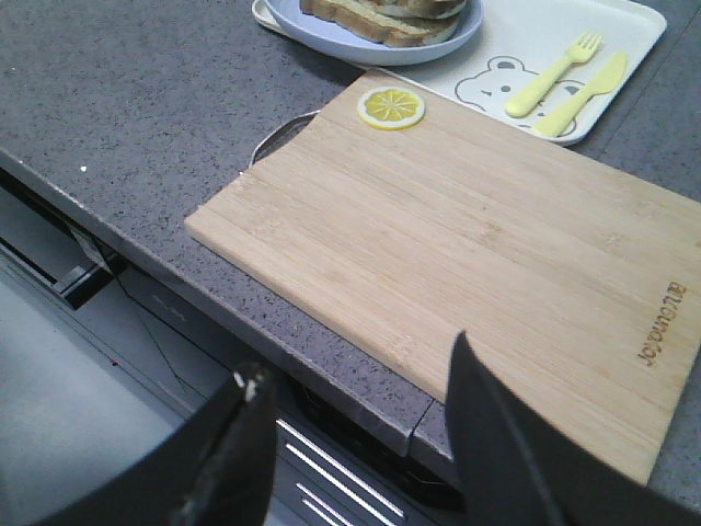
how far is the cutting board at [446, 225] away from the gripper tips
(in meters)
0.283 meters
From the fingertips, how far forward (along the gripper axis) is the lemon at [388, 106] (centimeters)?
38.0 centimeters
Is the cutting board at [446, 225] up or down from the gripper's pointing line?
down
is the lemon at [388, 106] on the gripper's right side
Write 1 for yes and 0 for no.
1
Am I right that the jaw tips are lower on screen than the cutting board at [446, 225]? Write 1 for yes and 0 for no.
1
